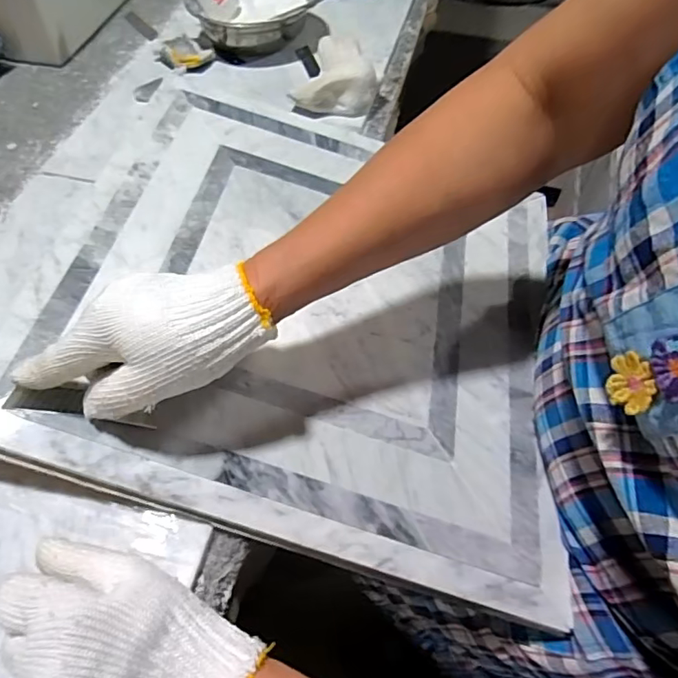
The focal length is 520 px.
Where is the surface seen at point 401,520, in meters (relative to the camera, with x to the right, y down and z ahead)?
(0.035, 0.114, 0.339)

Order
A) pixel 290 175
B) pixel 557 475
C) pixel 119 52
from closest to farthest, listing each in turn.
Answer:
pixel 557 475, pixel 290 175, pixel 119 52

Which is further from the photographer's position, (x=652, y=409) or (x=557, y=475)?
(x=557, y=475)

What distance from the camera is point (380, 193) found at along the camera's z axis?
0.300 meters

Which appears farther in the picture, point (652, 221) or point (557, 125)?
point (557, 125)

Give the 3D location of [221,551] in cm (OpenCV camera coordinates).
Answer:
(-7.4, 12.9, 30.7)

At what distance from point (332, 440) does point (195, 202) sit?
0.745ft

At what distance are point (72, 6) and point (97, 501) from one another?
0.863 meters

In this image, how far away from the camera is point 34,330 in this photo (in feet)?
1.054

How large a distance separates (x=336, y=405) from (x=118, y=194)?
246 millimetres

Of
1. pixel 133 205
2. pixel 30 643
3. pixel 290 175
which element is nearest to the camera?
pixel 30 643

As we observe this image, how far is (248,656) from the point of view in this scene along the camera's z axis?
0.793 ft

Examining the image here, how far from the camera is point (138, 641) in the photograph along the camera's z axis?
22.2 cm

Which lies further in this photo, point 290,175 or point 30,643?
point 290,175

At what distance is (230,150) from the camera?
471 mm

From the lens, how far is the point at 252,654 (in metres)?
0.244

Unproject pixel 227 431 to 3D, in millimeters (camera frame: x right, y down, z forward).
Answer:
(-75, 60, 330)

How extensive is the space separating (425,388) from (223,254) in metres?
0.186

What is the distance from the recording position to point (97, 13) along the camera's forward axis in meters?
0.827

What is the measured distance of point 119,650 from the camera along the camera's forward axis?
0.216m

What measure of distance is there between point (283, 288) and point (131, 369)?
0.093m

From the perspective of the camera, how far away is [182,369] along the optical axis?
26.6cm

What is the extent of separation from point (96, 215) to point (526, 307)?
0.366 metres
